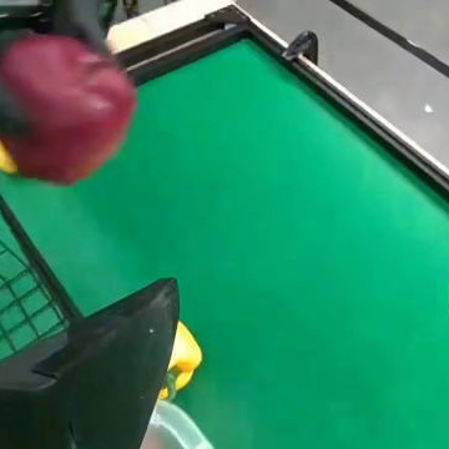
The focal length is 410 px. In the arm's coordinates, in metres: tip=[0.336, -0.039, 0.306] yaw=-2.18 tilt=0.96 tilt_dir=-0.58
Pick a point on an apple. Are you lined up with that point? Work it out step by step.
Apple: at (66, 102)
Going straight down, the gripper lands at: (309, 438)
Gap right in the picture ≈ -0.112 m
Gap up in the picture ≈ 0.104 m
Picture right, in the arm's axes = (cos(yaw), sin(yaw)) = (cos(-2.18), sin(-2.18)) = (-0.572, -0.820)
Picture up, in the arm's axes = (-sin(yaw), cos(yaw)) = (0.820, -0.572)
Move = gap right · picture right + gap up · picture up = -0.112 · (-0.572, -0.820) + 0.104 · (0.820, -0.572) = (0.149, 0.032) m
Goal = tip + move = (0.336, -0.039) + (0.149, 0.032) = (0.485, -0.007) m
Length of the move = √(0.149² + 0.032²) = 0.152 m
Lined up (within 0.02 m)? 0.152 ≥ 0.02, so no
